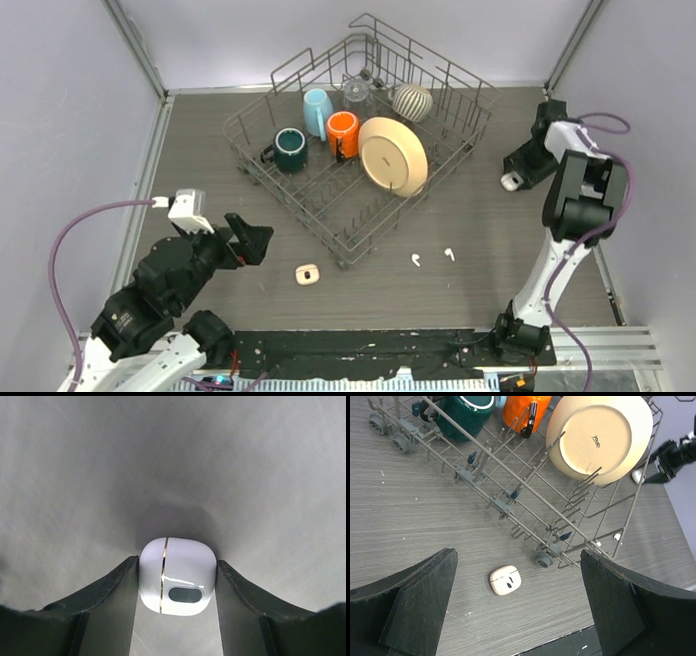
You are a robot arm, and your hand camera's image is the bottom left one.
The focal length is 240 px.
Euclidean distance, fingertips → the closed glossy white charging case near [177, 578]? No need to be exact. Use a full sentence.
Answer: The straight-line distance between the gripper tips and the closed glossy white charging case near [177, 578] is 19 millimeters.
